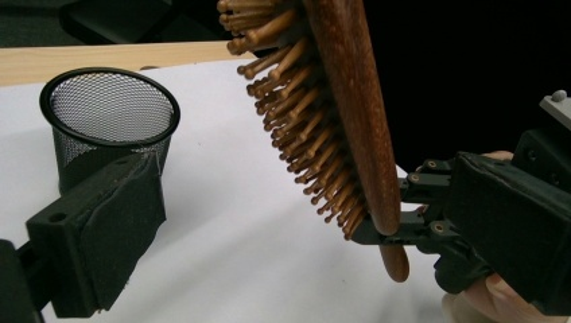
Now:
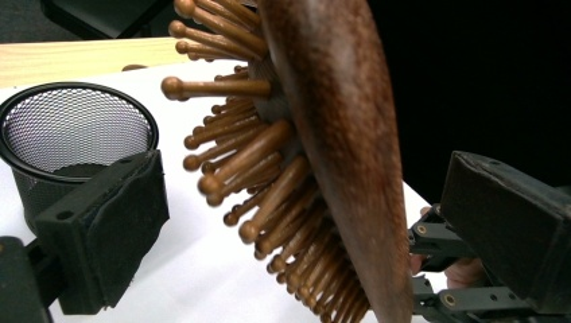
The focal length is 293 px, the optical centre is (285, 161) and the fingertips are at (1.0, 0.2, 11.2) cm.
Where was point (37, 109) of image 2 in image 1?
[75, 90]
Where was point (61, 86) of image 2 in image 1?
[95, 70]
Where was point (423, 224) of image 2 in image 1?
[417, 173]
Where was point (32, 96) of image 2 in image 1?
[72, 77]
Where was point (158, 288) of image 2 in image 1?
[177, 257]
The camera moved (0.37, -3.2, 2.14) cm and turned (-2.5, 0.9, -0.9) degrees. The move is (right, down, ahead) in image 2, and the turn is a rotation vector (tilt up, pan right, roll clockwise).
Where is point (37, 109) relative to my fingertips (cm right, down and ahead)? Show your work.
Match in image 1: (75, 90)
Lens distortion: small
Corrected for the turn = (75, 90) rotated by (2.5, -0.9, 0.9) degrees = (67, 72)
Disparity in y = 72 - 109 = -37 px
Pixels from centre = 72 - 161 = -89 px
Depth = (focal length * move down - pixels from centre * move ahead) / disparity = (293 * (-3.2) - (-89) * 2.14) / (-37) = (-937.6 - (-190.46)) / (-37) = -747.14 / (-37) = 20.2 cm
Right of the camera ≈ -17.3 cm
Down from the camera ≈ -3.6 cm
From the fingertips = (right, down, depth) - fingertips = (-17.3, -3.6, 20.2) - (1.0, 0.2, 11.2) = (-18.3, -3.8, 9.0) cm
Between the fingers? no
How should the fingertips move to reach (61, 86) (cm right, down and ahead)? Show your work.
Match in image 1: (95, 70)
Lens distortion: small
Corrected for the turn = (95, 70) rotated by (2.5, -0.9, 0.9) degrees = (87, 52)
Disparity in y = 52 - 86 = -34 px
Pixels from centre = 52 - 161 = -109 px
Depth = (focal length * move down - pixels from centre * move ahead) / disparity = (293 * (-3.2) - (-109) * 2.14) / (-34) = (-937.6 - (-233.26)) / (-34) = -704.34 / (-34) = 20.7 cm
Right of the camera ≈ -16.0 cm
Down from the camera ≈ -5.4 cm
From the fingertips = (right, down, depth) - fingertips = (-16.0, -5.4, 20.7) - (1.0, 0.2, 11.2) = (-17.0, -5.6, 9.5) cm
Between the fingers? no
